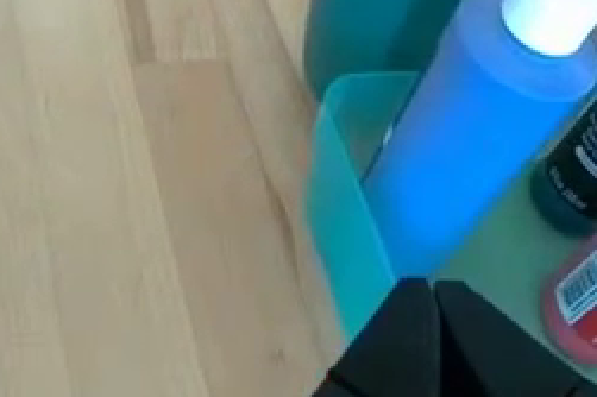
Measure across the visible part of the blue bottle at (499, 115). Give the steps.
Actual size ≈ 4.4 cm
Edges: (434, 59), (538, 149)
Size in pixels = √((538 − 434)² + (149 − 59)²) = 138 px
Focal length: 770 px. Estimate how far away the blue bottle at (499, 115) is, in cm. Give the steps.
Distance from the camera = focal length × actual size / size in pixels = 770 × 4.4 / 138 = 24.6 cm
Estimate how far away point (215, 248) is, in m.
0.322
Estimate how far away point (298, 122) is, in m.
0.374
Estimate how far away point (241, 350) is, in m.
0.301
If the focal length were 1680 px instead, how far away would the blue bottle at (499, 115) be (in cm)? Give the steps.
Distance from the camera = focal length × actual size / size in pixels = 1680 × 4.4 / 138 = 53.6 cm
